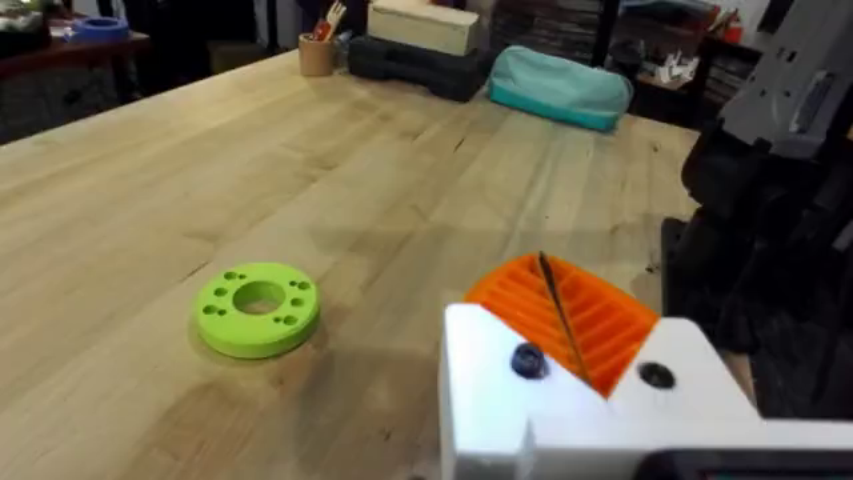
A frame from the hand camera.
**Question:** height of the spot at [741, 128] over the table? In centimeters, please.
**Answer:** It's 16cm up.

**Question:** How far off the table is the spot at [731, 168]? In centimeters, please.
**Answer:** Its height is 13cm.

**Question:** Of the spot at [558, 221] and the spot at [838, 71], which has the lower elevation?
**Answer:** It's the spot at [558, 221].

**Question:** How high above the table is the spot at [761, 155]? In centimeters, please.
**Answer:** It's 15cm up.

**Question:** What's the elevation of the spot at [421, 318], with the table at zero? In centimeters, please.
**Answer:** It's 0cm up.

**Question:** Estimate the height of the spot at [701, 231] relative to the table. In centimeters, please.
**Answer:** Its height is 6cm.

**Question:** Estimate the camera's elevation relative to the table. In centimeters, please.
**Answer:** It's 28cm up.

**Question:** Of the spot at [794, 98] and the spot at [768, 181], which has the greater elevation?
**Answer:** It's the spot at [794, 98].

